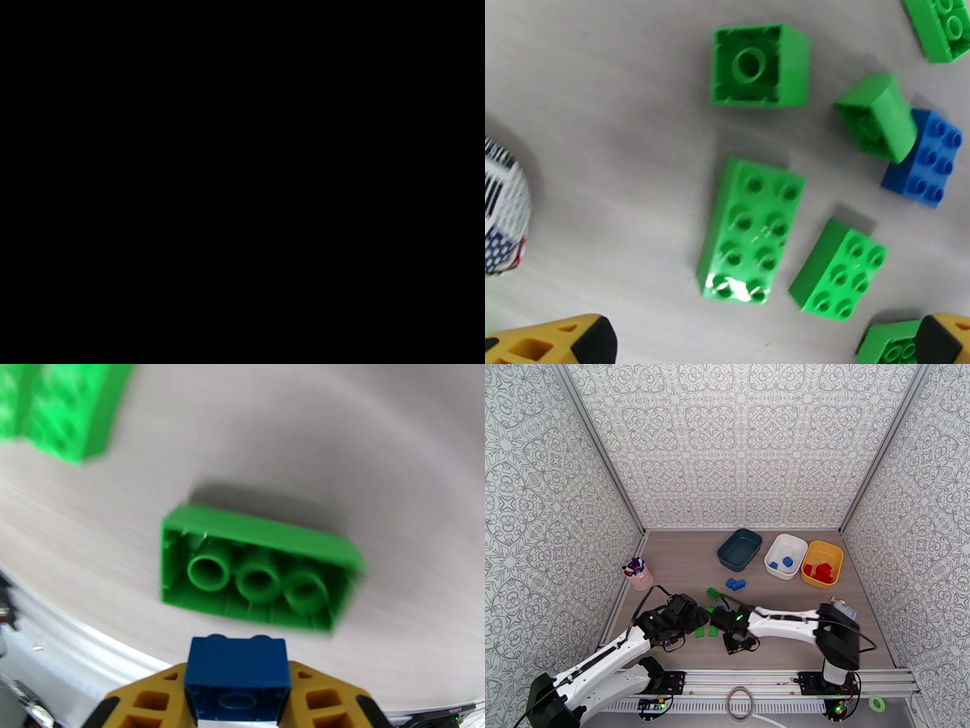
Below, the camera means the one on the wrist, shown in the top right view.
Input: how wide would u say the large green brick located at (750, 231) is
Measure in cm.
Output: About 3.5 centimetres
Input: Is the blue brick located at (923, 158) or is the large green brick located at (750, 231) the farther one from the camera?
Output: The blue brick
